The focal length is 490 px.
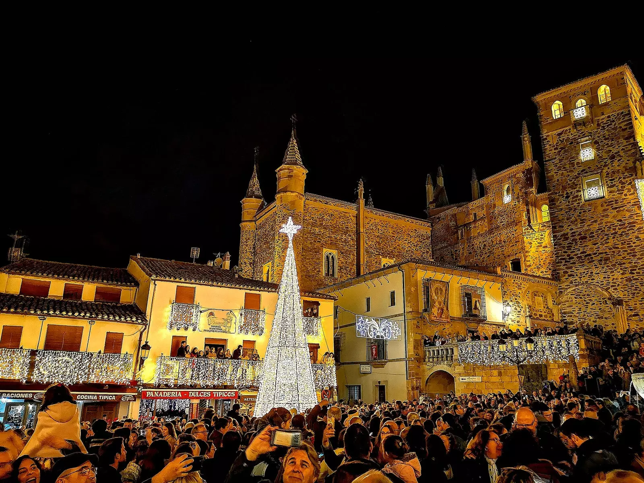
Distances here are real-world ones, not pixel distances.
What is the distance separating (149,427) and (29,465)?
175 inches

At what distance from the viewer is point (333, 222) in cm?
3653

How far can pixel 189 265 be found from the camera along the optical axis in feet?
96.3

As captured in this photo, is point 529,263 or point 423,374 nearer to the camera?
point 423,374

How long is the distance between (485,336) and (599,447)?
66.8 feet

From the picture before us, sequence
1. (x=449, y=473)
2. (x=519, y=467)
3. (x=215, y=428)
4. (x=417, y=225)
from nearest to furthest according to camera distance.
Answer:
(x=519, y=467)
(x=449, y=473)
(x=215, y=428)
(x=417, y=225)

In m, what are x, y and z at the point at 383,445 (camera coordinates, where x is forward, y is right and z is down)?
(4.42, 0.56, 1.85)

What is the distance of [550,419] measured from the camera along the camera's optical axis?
29.1ft

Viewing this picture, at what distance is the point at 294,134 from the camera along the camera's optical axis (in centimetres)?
3434

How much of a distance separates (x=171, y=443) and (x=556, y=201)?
1156 inches

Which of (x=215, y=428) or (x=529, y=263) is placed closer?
(x=215, y=428)

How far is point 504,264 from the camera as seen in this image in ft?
118

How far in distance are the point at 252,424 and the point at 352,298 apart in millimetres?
23373

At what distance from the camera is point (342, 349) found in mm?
32250

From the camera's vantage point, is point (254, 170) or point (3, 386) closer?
point (3, 386)

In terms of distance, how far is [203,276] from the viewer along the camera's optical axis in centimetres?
2645

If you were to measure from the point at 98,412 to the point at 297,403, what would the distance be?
1078 centimetres

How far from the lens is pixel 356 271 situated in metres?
36.8

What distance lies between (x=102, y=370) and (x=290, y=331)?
987 centimetres

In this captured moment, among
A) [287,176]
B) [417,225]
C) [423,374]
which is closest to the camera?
[423,374]

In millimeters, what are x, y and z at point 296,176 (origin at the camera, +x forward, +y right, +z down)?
(34156, -1792, -4530)

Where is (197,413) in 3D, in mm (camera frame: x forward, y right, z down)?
(23422, -6009, 8254)

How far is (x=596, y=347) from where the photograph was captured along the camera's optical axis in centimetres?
2102
